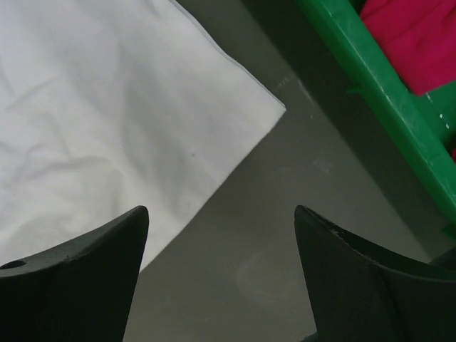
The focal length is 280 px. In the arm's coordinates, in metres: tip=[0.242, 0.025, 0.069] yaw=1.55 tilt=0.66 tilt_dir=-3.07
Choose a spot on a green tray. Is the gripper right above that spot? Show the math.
Green tray: pixel (420, 122)
Spot straight below the gripper: (227, 183)
Offset right in the picture ≈ 0.093 m
Offset up in the picture ≈ 0.048 m
Picture right, in the arm's axes = (cos(yaw), sin(yaw)) = (cos(1.55), sin(1.55)) = (0.021, 1.000)
Picture up, in the arm's axes = (-sin(yaw), cos(yaw)) = (-1.000, 0.021)
Move = offset right · picture right + offset up · picture up = 0.093 · (0.021, 1.000) + 0.048 · (-1.000, 0.021) = (-0.046, 0.094) m
Goal = tip + move = (0.242, 0.025) + (-0.046, 0.094) = (0.196, 0.119) m
Length of the move = √((-0.046)² + 0.094²) = 0.105 m
Lined up (within 0.02 m)? 0.105 ≥ 0.02, so no
